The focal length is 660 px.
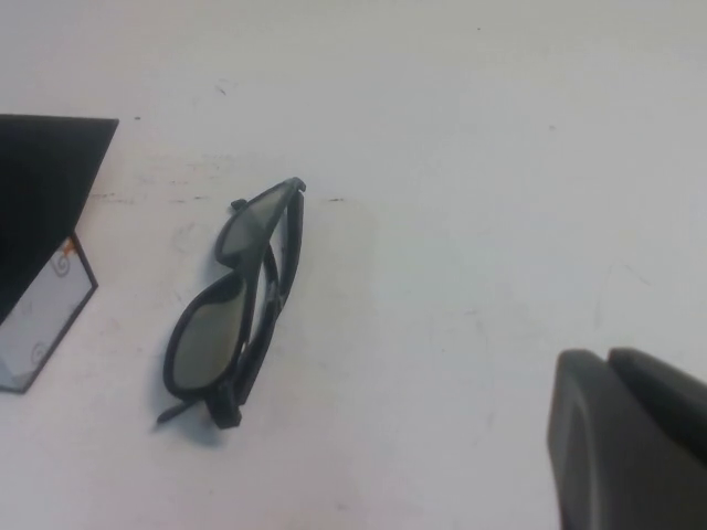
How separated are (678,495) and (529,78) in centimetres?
44.0

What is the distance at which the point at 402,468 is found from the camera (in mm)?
255

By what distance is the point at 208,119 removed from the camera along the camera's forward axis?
1.473 feet

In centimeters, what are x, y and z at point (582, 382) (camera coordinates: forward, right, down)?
(10.3, 3.7, 1.7)

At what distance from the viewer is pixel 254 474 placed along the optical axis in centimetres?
25.7

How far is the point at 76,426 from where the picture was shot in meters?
0.276

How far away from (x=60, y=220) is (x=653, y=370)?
27.3 cm

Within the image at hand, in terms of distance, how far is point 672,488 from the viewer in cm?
7.3

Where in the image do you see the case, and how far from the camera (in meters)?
(39, 221), 0.308 meters

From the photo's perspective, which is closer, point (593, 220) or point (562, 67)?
point (593, 220)

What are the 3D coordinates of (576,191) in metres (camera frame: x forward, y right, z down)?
(0.375, 0.130, -0.045)

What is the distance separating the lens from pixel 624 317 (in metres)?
0.306

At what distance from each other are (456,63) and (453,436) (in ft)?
1.045

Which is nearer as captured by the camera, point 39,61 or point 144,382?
point 144,382

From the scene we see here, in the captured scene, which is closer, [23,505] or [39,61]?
[23,505]

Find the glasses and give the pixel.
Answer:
[233,310]

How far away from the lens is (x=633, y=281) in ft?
1.058

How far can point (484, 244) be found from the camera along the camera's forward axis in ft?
1.136

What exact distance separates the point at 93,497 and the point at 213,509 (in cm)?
4.7
